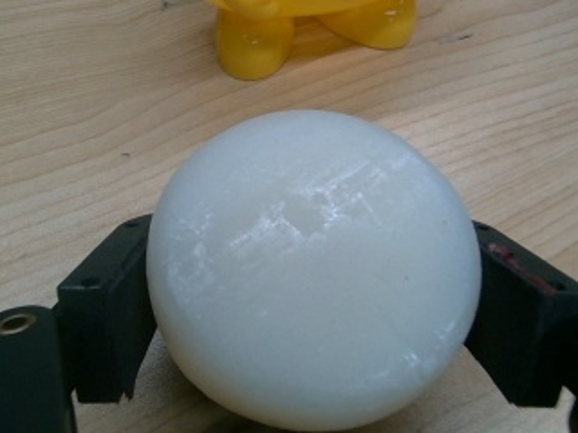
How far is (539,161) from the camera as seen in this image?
149mm

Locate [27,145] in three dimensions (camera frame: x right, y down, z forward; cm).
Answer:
(-9.4, -2.6, 13.5)

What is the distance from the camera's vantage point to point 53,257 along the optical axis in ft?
0.380

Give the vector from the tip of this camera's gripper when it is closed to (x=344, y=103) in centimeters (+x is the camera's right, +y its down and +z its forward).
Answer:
(2.0, -5.2, 4.2)

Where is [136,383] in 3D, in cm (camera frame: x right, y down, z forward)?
(-4.1, 4.5, 10.1)

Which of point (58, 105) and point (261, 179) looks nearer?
point (261, 179)

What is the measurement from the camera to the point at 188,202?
2.82 inches

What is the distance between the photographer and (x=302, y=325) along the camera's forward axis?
0.213 ft

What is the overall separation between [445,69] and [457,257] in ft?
0.410

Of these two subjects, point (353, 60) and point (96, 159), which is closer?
point (96, 159)

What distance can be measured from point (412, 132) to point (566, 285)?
9.2cm

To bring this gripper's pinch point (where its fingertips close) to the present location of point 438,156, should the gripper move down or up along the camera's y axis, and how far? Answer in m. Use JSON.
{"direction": "up", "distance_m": 0.030}

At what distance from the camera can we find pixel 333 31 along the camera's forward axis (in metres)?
0.177

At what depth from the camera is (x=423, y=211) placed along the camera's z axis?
0.073 meters

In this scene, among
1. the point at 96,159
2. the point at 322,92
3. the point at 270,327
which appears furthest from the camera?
the point at 322,92

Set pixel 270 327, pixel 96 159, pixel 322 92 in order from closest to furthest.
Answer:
1. pixel 270 327
2. pixel 96 159
3. pixel 322 92

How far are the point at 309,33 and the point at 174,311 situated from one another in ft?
0.490

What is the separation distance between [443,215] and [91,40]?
0.164 metres

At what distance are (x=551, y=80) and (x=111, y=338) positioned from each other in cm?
19.3

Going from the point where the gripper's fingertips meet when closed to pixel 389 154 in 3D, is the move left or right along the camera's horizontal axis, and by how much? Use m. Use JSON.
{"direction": "right", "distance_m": 0.018}

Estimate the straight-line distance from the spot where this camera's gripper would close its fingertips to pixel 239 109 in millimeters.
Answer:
65

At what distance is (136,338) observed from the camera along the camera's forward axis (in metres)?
0.073

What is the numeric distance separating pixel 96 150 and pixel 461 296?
125 millimetres

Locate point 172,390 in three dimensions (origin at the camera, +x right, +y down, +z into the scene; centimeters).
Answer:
(-3.1, 4.6, 10.1)

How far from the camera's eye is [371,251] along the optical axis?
69 millimetres

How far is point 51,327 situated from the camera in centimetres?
5.9
